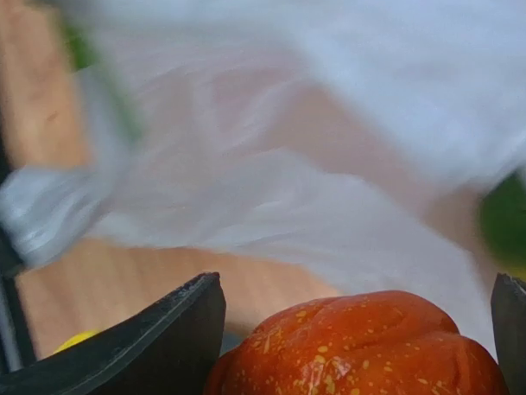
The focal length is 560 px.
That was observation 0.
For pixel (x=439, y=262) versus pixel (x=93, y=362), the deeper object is pixel (x=439, y=262).
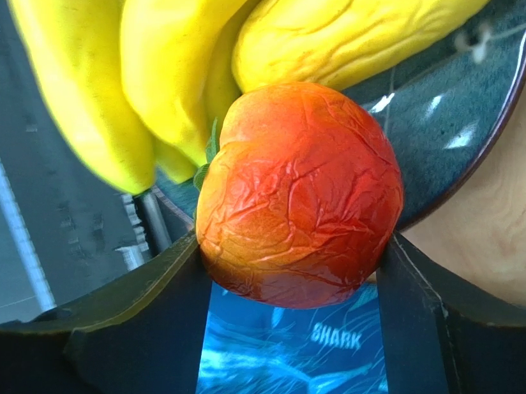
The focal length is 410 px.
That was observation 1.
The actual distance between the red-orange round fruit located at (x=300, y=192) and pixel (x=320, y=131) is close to 0.8 inches.
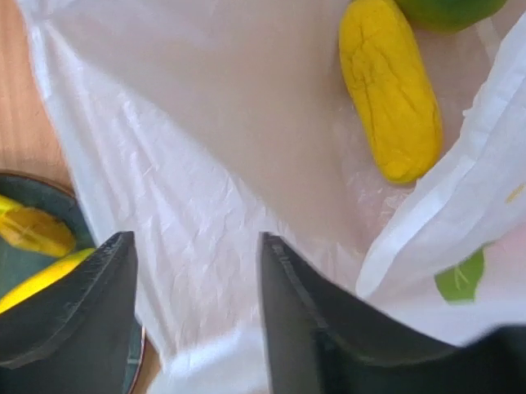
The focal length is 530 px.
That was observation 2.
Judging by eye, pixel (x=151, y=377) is 14.7 inches from the camera.
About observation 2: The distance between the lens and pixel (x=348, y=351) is 2.7 inches.
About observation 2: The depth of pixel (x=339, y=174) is 14.9 inches.
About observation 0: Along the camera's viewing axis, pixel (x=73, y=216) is 6.4 inches out.
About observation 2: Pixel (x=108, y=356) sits 4.0 inches from the camera.
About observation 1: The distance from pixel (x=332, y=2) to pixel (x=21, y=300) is 14.0 inches.
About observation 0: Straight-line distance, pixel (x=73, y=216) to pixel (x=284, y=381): 3.3 inches.
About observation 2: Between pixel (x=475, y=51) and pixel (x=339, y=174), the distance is 4.8 inches.
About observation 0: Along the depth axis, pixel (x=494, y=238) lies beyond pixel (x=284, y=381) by 9.4 inches.
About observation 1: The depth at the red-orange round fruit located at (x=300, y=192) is 4.4 inches.
